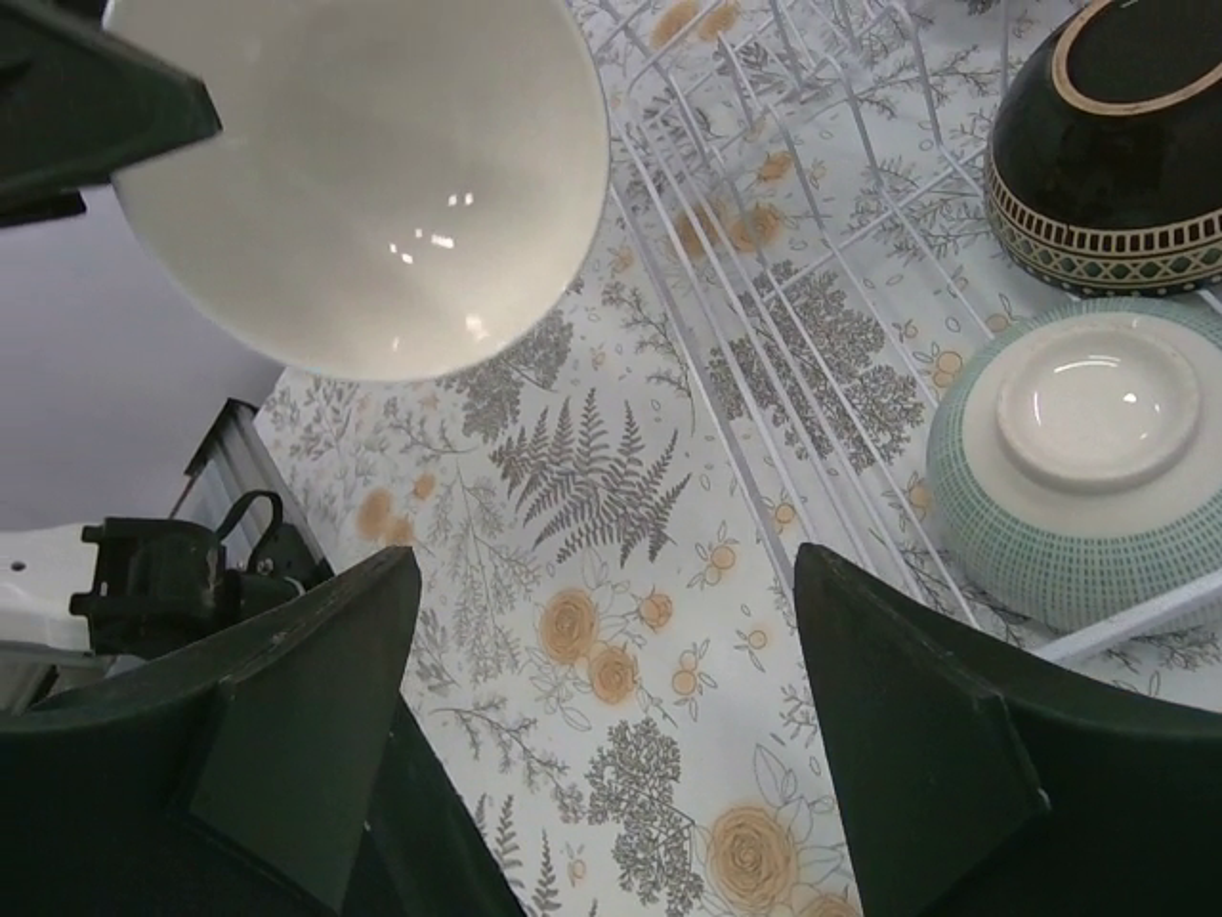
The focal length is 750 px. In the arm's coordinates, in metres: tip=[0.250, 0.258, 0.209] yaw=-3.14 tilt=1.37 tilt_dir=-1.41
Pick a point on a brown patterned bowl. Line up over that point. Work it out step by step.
Brown patterned bowl: pixel (1100, 167)
Going straight down, the gripper lands at: (913, 690)
Gap right in the picture ≈ 0.107 m
Gap up in the picture ≈ 0.140 m
Picture right, in the arm's axes = (cos(yaw), sin(yaw)) = (cos(-3.14), sin(-3.14)) = (-1.000, -0.002)
Picture up, in the arm's axes = (-sin(yaw), cos(yaw)) = (0.002, -1.000)
Move = gap right × picture right + gap up × picture up = 0.107 × (-1.000, -0.002) + 0.140 × (0.002, -1.000) = (-0.107, -0.140) m
Goal = tip + move = (0.250, 0.258) + (-0.107, -0.140) = (0.143, 0.118) m
Distance to move = √((-0.107)² + (-0.140)²) = 0.176 m
Lined up to begin with (within 0.02 m)? 0.176 ≥ 0.02, so no
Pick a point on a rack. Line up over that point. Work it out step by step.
Rack: pixel (837, 109)
Going straight down, the gripper lands at: (913, 690)
Gap right in the picture ≈ 0.014 m (measured in the arm's xy plane; from this camera angle, the point appears left of the landing spot)
Gap up in the picture ≈ 0.301 m
Picture right, in the arm's axes = (cos(yaw), sin(yaw)) = (cos(-3.14), sin(-3.14)) = (-1.000, -0.002)
Picture up, in the arm's axes = (-sin(yaw), cos(yaw)) = (0.002, -1.000)
Move = gap right × picture right + gap up × picture up = 0.014 × (-1.000, -0.002) + 0.301 × (0.002, -1.000) = (-0.013, -0.301) m
Goal = tip + move = (0.250, 0.258) + (-0.013, -0.301) = (0.237, -0.043) m
Distance to move = √((-0.013)² + (-0.301)²) = 0.301 m
Lined up to begin with (within 0.02 m)? 0.301 ≥ 0.02, so no
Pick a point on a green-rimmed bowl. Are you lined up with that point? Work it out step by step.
Green-rimmed bowl: pixel (1075, 453)
Going straight down, the gripper lands at: (913, 690)
Gap right in the picture ≈ 0.078 m
Gap up in the picture ≈ 0.045 m
Picture right, in the arm's axes = (cos(yaw), sin(yaw)) = (cos(-3.14), sin(-3.14)) = (-1.000, -0.002)
Picture up, in the arm's axes = (-sin(yaw), cos(yaw)) = (0.002, -1.000)
Move = gap right × picture right + gap up × picture up = 0.078 × (-1.000, -0.002) + 0.045 × (0.002, -1.000) = (-0.078, -0.045) m
Goal = tip + move = (0.250, 0.258) + (-0.078, -0.045) = (0.172, 0.213) m
Distance to move = √((-0.078)² + (-0.045)²) = 0.090 m
Lined up (within 0.02 m)? 0.090 ≥ 0.02, so no
